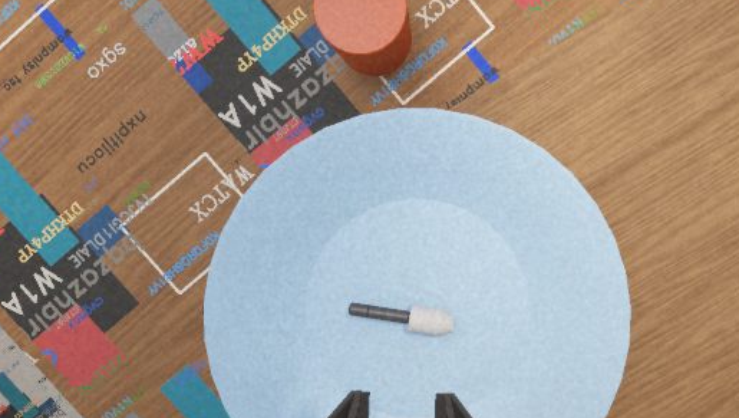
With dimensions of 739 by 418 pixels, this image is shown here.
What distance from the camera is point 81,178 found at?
27.4cm

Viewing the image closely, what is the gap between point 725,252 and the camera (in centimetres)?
23.5

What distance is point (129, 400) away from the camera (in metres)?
0.284

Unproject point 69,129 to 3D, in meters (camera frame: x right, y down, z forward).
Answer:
(-0.149, -0.041, 0.272)

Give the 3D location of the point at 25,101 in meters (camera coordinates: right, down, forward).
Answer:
(-0.171, -0.055, 0.274)

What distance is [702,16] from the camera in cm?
22.6

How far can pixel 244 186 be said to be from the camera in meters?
0.264

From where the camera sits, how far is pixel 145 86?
265mm

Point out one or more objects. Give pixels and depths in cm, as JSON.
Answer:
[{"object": "plug", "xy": [415, 316], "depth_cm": 24.2}, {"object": "plate", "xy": [403, 247], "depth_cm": 25.1}, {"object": "cylinder", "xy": [363, 16], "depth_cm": 19.6}]

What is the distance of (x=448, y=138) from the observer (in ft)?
0.749

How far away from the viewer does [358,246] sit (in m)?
0.254
